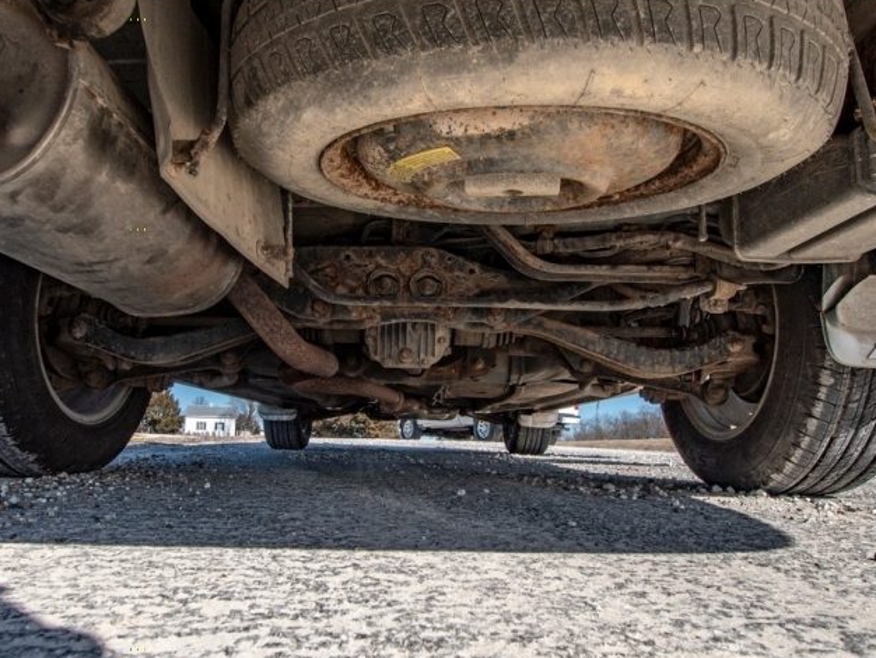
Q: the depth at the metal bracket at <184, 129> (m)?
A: 0.794 metres
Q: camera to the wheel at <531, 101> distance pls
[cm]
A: 71.5 centimetres
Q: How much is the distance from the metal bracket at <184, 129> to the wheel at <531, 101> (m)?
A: 0.355 metres
